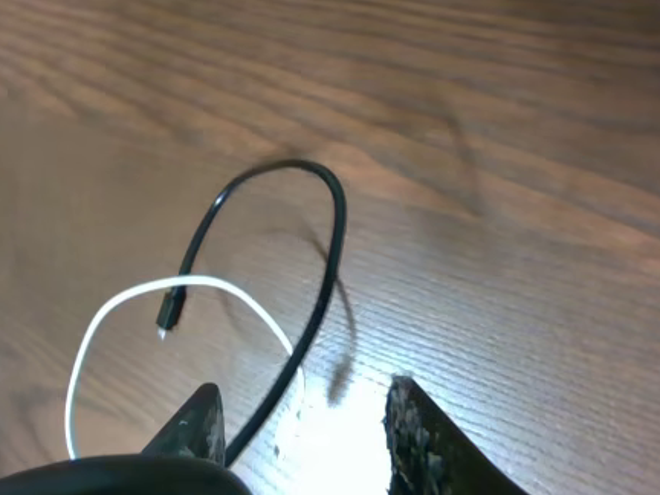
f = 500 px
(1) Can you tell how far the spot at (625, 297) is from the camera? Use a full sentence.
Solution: Looking through the camera, the spot at (625, 297) is about 20.8 cm away.
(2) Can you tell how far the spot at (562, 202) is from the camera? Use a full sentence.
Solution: Looking through the camera, the spot at (562, 202) is about 21.6 cm away.
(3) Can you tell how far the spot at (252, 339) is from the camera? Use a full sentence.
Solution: Looking through the camera, the spot at (252, 339) is about 27.4 cm away.
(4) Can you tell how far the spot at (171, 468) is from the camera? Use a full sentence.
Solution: Looking through the camera, the spot at (171, 468) is about 6.3 cm away.
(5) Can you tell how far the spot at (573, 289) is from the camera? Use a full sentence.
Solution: Looking through the camera, the spot at (573, 289) is about 21.5 cm away.
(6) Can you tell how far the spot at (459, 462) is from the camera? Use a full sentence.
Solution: Looking through the camera, the spot at (459, 462) is about 6.7 cm away.
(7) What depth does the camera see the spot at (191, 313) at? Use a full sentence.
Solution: From the viewpoint of this photo, the spot at (191, 313) is 29.0 cm away.
